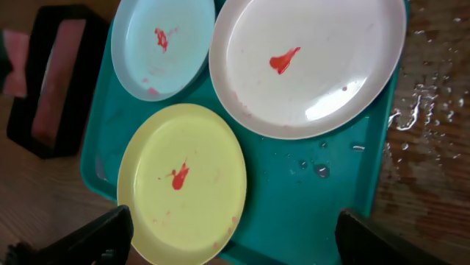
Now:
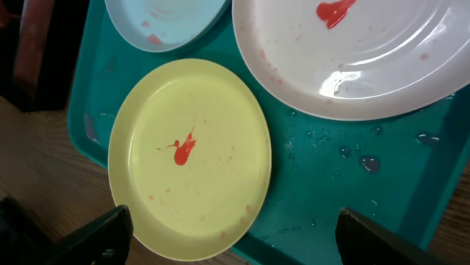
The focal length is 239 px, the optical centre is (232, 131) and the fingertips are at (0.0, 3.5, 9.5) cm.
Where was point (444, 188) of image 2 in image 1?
[370, 181]
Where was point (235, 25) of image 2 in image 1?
[212, 76]
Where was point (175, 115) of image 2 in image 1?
[171, 149]
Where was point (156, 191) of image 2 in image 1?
[158, 215]
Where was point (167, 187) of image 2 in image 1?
[167, 210]
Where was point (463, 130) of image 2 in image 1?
[377, 138]
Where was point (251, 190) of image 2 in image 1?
[234, 203]
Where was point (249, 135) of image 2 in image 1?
[229, 159]
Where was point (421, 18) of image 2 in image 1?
[338, 64]
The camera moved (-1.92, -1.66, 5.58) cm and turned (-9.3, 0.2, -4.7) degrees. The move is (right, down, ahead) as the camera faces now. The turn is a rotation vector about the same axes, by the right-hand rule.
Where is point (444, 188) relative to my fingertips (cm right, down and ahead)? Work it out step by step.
Match in image 1: (370, 181)
Lens distortion: small
Without the rotation = (370, 181) rotated by (9.3, -0.2, 4.7) degrees = (363, 152)
Shift in x = 363 − 444 = -81 px
Pixels from centre = 363 − 232 = 131 px
Depth = (focal length × move right − pixels from centre × move ahead) / shift = (239 × (-1.92) − 131 × 5.58) / (-81) = (-458.88 − 730.98) / (-81) = -1189.86 / (-81) = 14.7 cm
Right of the camera ≈ 13.2 cm
Down from the camera ≈ 3.6 cm
Offset = (right, down, depth) − fingertips = (13.2, 3.6, 14.7) − (0.0, 3.5, 9.5) = (13.2, 0.1, 5.2) cm
Would the fingertips close on that exact spot? no
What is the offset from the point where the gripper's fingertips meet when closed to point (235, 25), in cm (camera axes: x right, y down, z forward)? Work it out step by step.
Match in image 1: (212, 76)
Lens distortion: small
Without the rotation = (212, 76) rotated by (9.3, -0.2, 4.7) degrees = (217, 32)
Shift in x = 217 − 235 = -18 px
Pixels from centre = 217 − 232 = -15 px
Depth = (focal length × move right − pixels from centre × move ahead) / shift = (239 × (-1.92) − (-15) × 5.58) / (-18) = (-458.88 − (-83.7)) / (-18) = -375.18 / (-18) = 20.8 cm
Right of the camera = (x − centre x) × depth / focal length = (235 − 232) × 20.8 / 239 = 0.3 cm
Down from the camera = (y − centre y) × depth / focal length = (25 − 131) × 20.8 / 239 = -9.2 cm
Offset = (right, down, depth) − fingertips = (0.3, -9.2, 20.8) − (0.0, 3.5, 9.5) = (0.3, -12.7, 11.3) cm
Would the fingertips close on that exact spot? no
